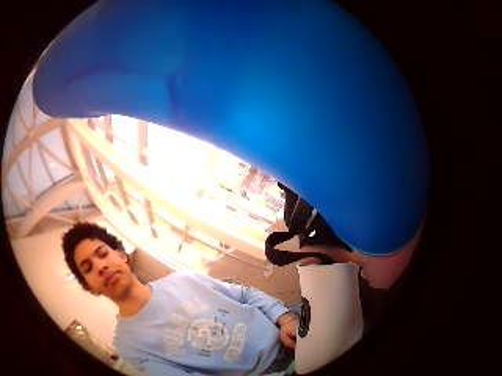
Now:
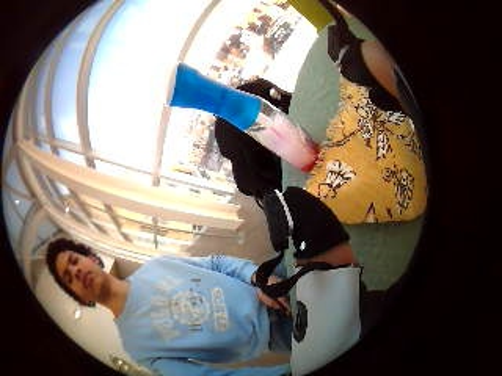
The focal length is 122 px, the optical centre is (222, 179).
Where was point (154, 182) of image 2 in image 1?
[197, 192]
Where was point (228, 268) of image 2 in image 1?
[256, 302]
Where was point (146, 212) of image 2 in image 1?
[182, 217]
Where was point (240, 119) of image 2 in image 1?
moved
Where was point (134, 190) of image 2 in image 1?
[176, 195]
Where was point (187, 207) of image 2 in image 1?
[222, 224]
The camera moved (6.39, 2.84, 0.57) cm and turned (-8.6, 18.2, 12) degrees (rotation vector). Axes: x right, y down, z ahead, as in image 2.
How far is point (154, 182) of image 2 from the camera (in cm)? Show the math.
Same point in image 1: (197, 192)
Lens distortion: too large to triangulate
Estimated depth ≈ 152.6 cm
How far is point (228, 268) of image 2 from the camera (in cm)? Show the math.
Same point in image 1: (256, 302)
Lens distortion: too large to triangulate
Estimated depth ≈ 40.9 cm
